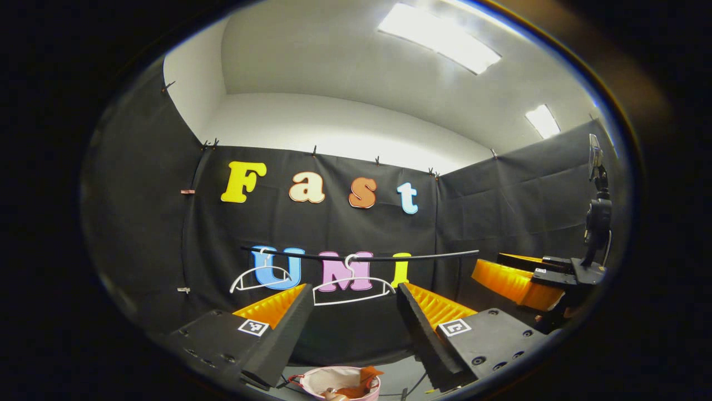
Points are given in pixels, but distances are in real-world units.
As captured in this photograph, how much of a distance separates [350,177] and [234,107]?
1712 mm

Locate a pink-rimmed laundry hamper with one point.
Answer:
(311, 379)

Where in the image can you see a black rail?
(423,257)

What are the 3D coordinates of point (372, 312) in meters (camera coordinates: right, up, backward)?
(0.109, -0.767, -0.915)

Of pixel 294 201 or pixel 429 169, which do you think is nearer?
pixel 294 201

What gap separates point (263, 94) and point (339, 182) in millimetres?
1698

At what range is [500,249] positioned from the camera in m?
0.778

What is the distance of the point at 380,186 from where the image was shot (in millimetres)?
1260

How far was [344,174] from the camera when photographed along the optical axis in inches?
48.52

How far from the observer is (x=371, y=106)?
189.2 centimetres

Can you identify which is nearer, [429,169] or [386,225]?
[386,225]

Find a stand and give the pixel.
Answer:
[598, 211]

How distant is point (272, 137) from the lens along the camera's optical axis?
1372 millimetres

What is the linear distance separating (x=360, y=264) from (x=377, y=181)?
26.04 inches

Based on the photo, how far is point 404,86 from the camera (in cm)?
158.4

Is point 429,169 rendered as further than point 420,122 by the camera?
No

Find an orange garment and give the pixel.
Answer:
[367, 374]

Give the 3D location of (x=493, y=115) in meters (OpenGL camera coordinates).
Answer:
(1.882, 1.382, -1.579)

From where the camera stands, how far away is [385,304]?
36.91 inches

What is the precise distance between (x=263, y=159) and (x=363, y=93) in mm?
1539

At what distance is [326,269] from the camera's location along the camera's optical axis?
100.0cm
